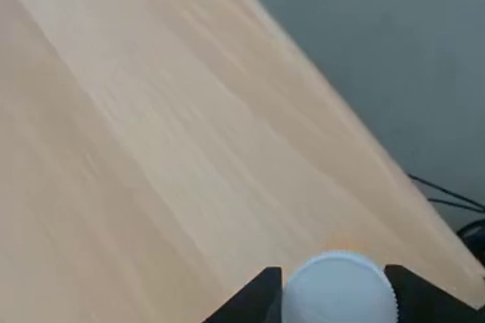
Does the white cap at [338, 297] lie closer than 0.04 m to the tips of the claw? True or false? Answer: True.
